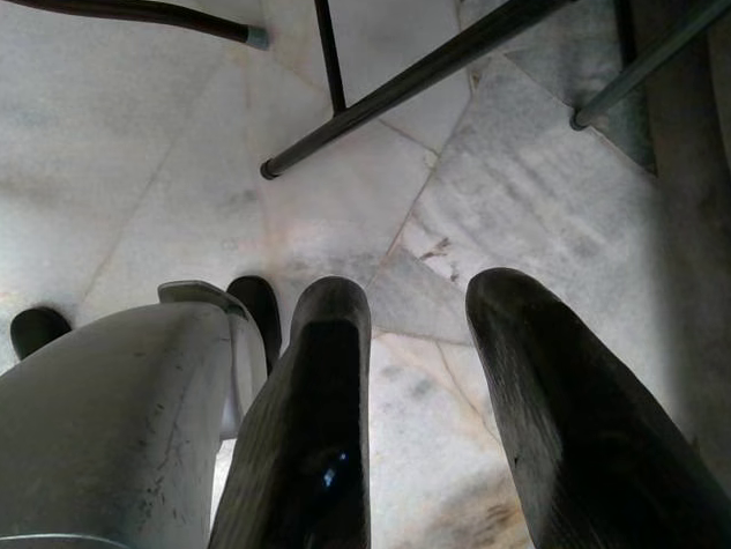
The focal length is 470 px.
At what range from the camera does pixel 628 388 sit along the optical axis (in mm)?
62

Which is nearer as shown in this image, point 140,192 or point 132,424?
point 132,424

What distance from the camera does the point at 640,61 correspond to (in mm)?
481

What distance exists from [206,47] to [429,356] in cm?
50.7

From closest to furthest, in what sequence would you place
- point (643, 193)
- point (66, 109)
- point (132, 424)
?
point (132, 424), point (66, 109), point (643, 193)

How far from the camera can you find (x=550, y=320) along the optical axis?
0.074 metres

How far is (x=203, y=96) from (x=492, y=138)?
392mm

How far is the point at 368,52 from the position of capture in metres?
0.620

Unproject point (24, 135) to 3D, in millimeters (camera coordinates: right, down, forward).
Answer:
(-437, -178, 596)

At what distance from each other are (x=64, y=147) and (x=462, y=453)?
2.209ft

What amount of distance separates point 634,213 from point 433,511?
0.513 m

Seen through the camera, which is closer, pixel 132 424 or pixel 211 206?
pixel 132 424

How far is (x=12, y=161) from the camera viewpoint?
1.956 ft

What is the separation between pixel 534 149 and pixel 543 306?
2.077 feet

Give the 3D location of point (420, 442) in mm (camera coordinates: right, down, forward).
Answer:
(78, 235, 655)

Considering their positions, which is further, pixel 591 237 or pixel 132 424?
pixel 591 237

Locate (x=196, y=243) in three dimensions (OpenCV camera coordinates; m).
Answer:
(-0.223, -0.041, 0.618)

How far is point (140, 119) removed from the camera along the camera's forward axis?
0.603 meters

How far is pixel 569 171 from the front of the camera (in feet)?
2.145

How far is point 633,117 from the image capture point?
65.5 centimetres

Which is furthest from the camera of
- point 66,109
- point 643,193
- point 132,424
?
point 643,193

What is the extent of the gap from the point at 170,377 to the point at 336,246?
47.8 cm

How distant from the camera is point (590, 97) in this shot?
0.651 m
